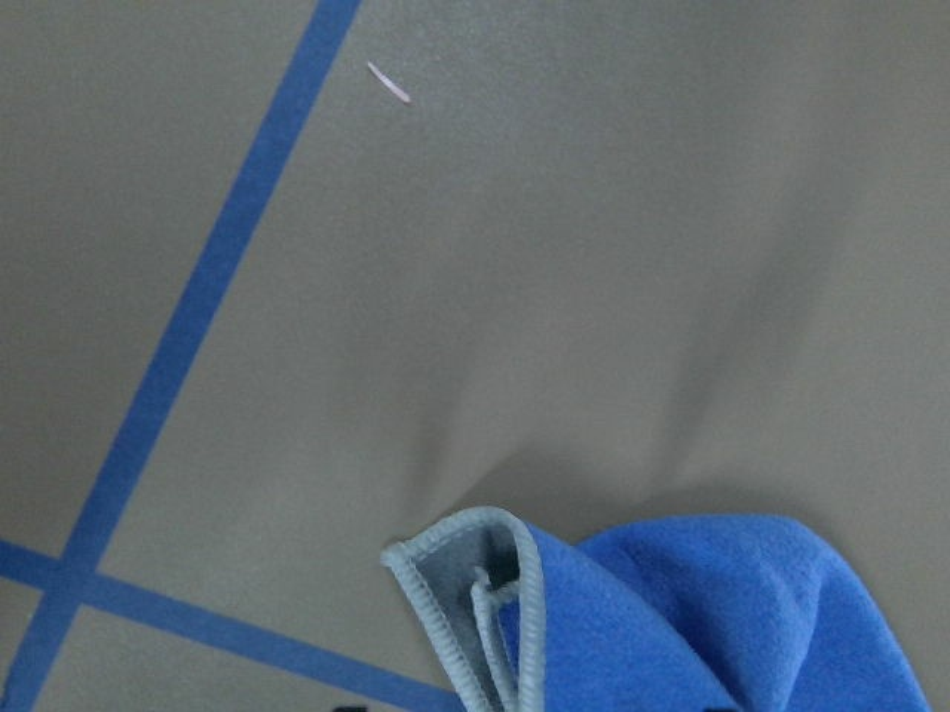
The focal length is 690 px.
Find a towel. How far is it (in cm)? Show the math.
Location: (717, 611)
Edges: (414, 609), (878, 609)
Size in pixels = 878 - 414 = 464 px
Actual size ≈ 15.3 cm
Distance from the camera = focal length * actual size / size in pixels = 690 * 15.3 / 464 = 22.8 cm
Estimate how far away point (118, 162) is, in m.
0.18
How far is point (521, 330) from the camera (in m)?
0.21
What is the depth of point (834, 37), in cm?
21.8
